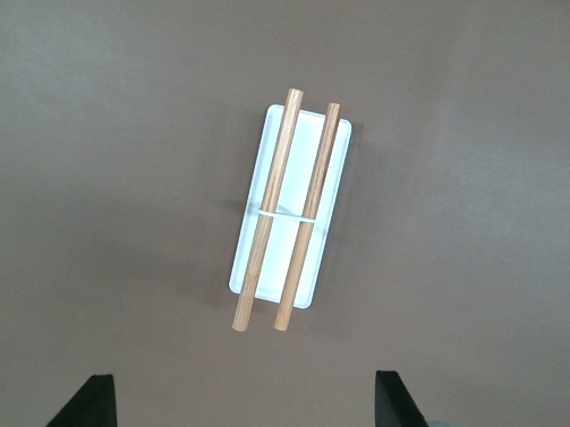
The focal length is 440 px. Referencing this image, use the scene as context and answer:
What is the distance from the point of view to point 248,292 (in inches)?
16.91

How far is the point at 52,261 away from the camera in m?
0.563

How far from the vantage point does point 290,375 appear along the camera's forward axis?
565mm

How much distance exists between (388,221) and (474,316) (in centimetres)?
16.2

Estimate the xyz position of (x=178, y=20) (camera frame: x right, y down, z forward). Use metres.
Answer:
(-0.132, -0.239, 0.541)

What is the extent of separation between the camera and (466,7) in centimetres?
53.1

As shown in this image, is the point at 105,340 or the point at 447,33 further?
the point at 105,340

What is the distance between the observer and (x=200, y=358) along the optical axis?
0.567 m

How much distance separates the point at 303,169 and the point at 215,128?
0.396 feet

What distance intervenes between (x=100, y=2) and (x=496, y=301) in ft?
2.040

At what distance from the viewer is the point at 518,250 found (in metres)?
0.547

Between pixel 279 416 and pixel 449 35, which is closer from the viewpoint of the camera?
pixel 449 35

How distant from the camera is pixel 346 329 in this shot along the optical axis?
1.834ft

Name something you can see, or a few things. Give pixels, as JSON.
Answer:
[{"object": "rack", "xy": [290, 210]}]

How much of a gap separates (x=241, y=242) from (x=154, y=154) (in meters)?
0.157

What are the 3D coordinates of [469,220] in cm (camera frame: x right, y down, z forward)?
(22.8, 0.8, 54.6)

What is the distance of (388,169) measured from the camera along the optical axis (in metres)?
0.545
